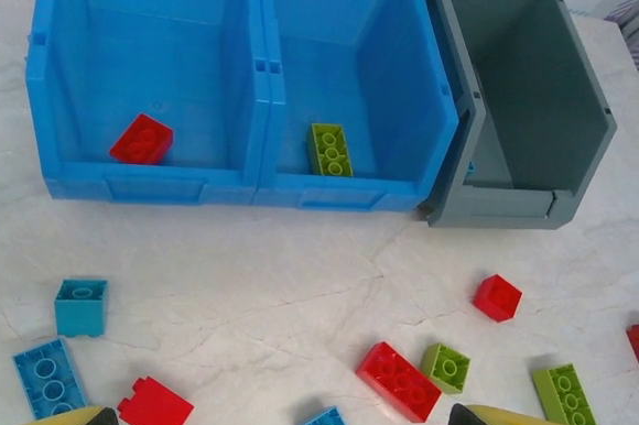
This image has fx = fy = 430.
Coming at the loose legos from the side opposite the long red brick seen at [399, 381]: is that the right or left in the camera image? Left.
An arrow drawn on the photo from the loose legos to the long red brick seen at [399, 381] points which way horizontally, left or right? Right.
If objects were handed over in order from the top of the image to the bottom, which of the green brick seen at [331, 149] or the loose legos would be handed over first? The green brick.
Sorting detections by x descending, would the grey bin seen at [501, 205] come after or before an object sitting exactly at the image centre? Before.
